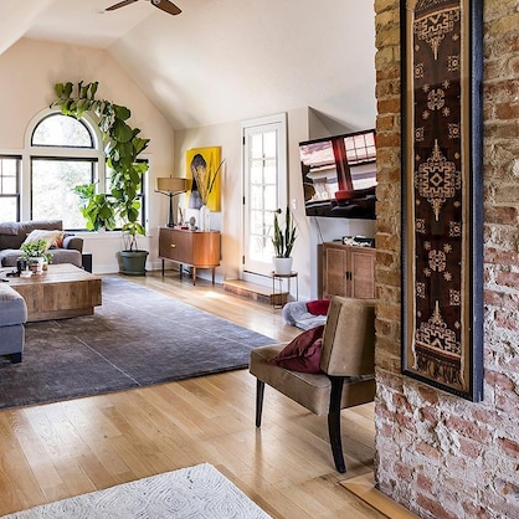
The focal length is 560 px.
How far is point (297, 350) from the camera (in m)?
2.953
